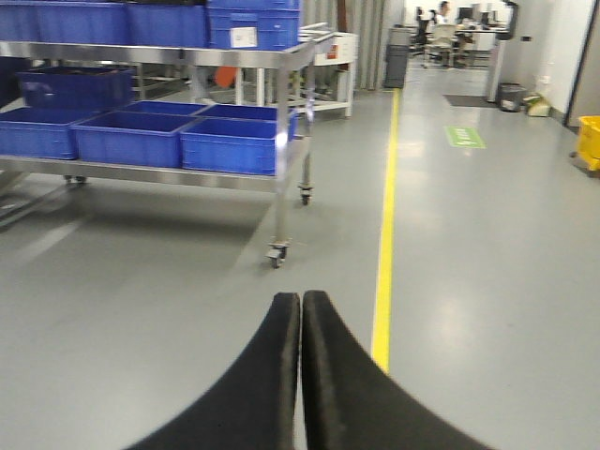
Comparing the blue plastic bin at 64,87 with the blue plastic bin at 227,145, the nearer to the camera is the blue plastic bin at 227,145.
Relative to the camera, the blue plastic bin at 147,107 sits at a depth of 258 cm.
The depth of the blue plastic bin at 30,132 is 210 cm.
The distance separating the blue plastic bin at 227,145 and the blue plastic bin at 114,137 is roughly 51 cm.
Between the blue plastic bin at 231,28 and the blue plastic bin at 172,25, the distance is 24 cm.
